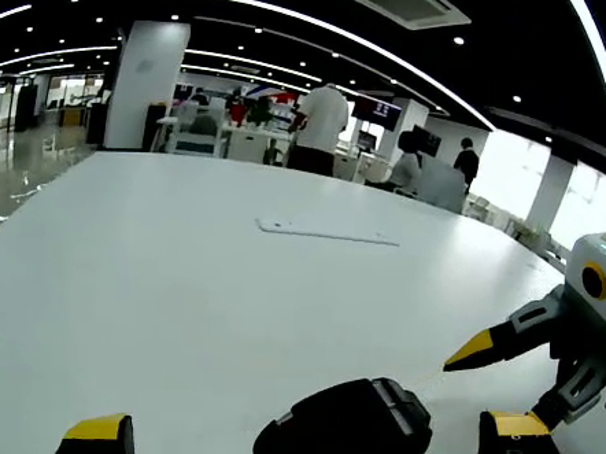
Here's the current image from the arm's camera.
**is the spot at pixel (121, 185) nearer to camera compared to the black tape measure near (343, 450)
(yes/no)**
no

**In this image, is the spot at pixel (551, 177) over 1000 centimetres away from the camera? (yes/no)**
no

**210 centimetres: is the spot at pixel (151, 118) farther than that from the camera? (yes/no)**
yes

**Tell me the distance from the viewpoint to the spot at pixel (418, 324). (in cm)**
31 centimetres

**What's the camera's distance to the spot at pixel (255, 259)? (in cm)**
36 centimetres

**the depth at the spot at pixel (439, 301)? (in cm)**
37 centimetres

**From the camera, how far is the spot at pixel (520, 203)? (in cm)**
465 centimetres

